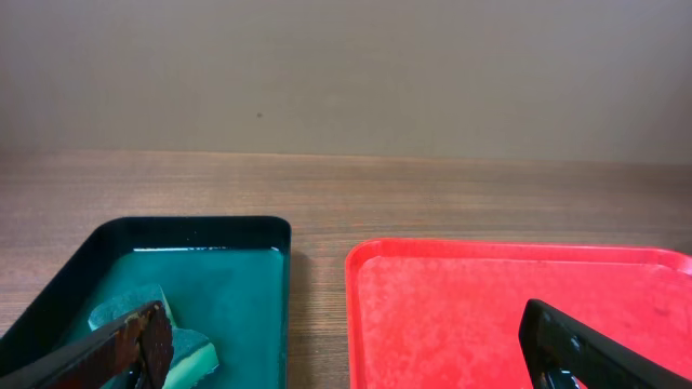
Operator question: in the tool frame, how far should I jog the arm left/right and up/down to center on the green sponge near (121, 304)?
6.7 inches left, 4.7 inches down
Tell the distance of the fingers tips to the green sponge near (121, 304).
Roughly 9.7 inches
